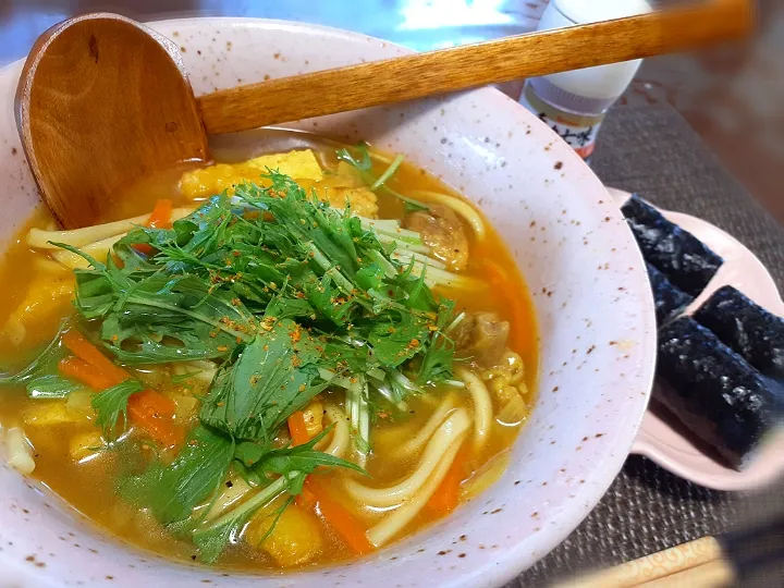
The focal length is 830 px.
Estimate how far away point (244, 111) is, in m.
0.312
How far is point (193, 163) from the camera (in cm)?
32.5
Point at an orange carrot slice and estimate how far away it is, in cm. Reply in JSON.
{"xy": [340, 519], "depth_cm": 24.1}
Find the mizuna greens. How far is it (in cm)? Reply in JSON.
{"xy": [260, 335], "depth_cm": 24.8}
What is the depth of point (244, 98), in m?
0.310
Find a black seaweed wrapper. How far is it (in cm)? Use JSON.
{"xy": [714, 390], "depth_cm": 31.0}
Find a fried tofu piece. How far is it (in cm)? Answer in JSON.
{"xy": [248, 173], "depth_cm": 31.9}
